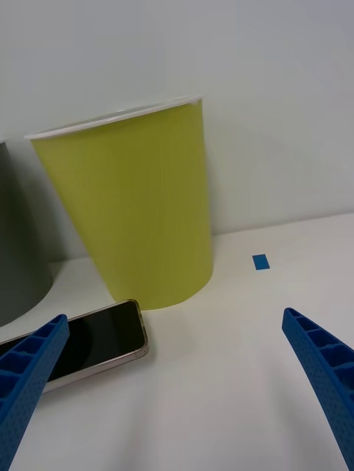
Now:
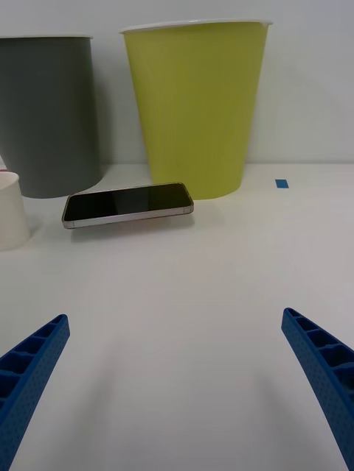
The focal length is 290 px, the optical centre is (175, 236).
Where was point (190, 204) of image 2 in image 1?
[144, 343]
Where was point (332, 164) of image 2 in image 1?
[313, 220]
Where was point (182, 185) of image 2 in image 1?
[135, 304]
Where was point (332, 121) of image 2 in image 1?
[302, 175]
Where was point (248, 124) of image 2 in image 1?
[205, 209]
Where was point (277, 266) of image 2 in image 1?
[275, 434]
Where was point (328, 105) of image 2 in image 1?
[293, 160]
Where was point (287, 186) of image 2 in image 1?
[267, 265]
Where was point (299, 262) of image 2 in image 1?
[305, 417]
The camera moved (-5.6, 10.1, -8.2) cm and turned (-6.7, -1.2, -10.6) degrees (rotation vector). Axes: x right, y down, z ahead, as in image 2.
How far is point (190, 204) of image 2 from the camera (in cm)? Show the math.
In image 1: (144, 343)
Lens distortion: small
Without the rotation = (144, 343) rotated by (6.7, 1.2, 10.6) degrees = (136, 299)
Shift in y = 299 - 204 = 95 px
Pixels from centre = 299 - 236 = 63 px
Depth = (focal length * move down - pixels from centre * move ahead) / shift = (290 * 10.1 - 63 * (-8.2)) / 95 = (2929 - (-516.6)) / 95 = 3445.6 / 95 = 36.3 cm
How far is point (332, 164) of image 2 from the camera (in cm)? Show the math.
In image 1: (313, 220)
Lens distortion: small
Without the rotation = (313, 220) rotated by (6.7, 1.2, 10.6) degrees = (325, 212)
Shift in y = 212 - 164 = 48 px
Pixels from centre = 212 - 236 = -24 px
Depth = (focal length * move down - pixels from centre * move ahead) / shift = (290 * 10.1 - (-24) * (-8.2)) / 48 = (2929 - 196.8) / 48 = 2732.2 / 48 = 56.9 cm
